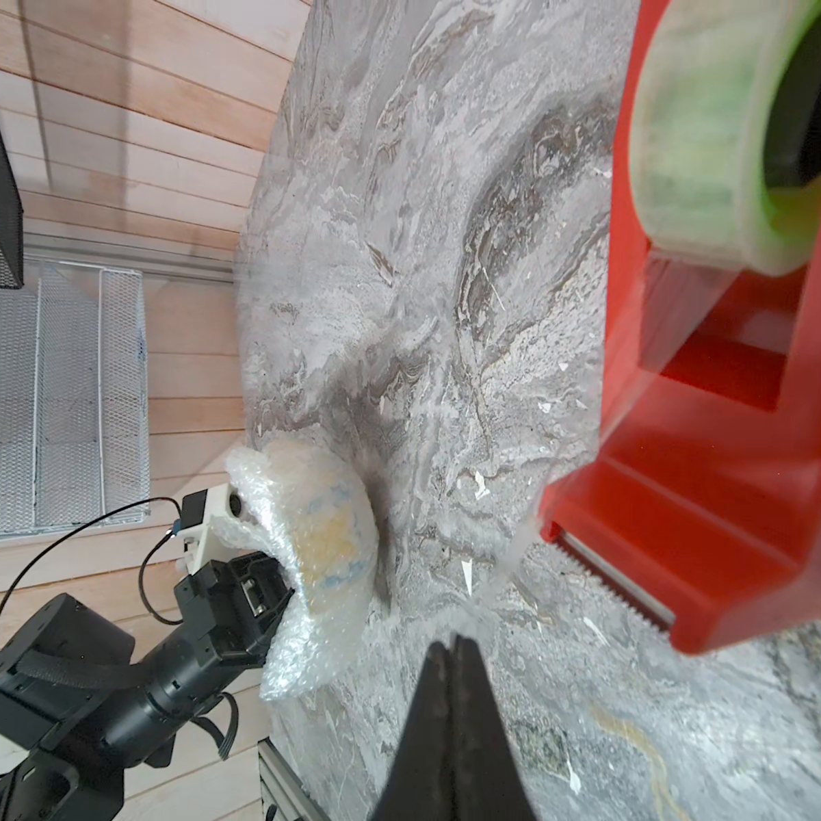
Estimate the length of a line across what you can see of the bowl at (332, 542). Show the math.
Physical size ≈ 15.1 cm
Edge pixels: (262, 447), (342, 674)
Apparent size = √((342 − 262)² + (674 − 447)²) = 241 px
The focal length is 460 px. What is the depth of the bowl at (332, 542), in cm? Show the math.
Depth = focal length × physical size / apparent size = 460 × 15.1 / 241 = 28.8 cm
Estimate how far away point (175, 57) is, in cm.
47.0
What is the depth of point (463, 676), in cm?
7.6
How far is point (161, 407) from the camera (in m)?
0.724
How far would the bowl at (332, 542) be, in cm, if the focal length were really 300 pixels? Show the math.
Depth = focal length × physical size / apparent size = 300 × 15.1 / 241 = 18.8 cm
